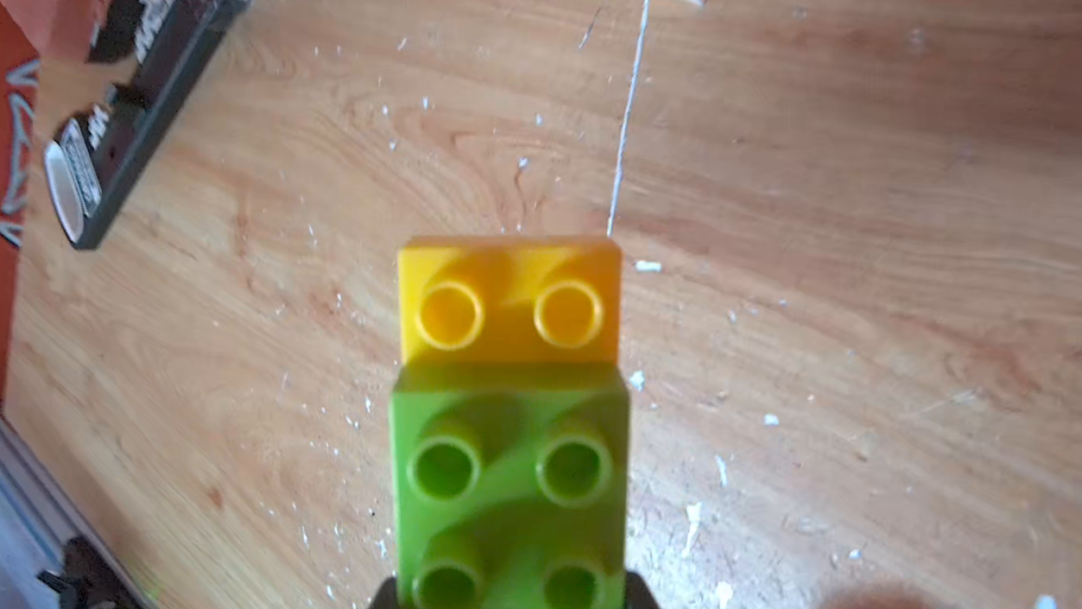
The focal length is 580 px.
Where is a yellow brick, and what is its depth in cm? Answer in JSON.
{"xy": [510, 301], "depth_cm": 7.7}
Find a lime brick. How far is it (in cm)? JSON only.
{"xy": [510, 491], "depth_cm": 7.5}
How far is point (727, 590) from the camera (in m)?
0.219
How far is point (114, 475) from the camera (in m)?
0.463
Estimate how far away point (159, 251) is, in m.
0.422
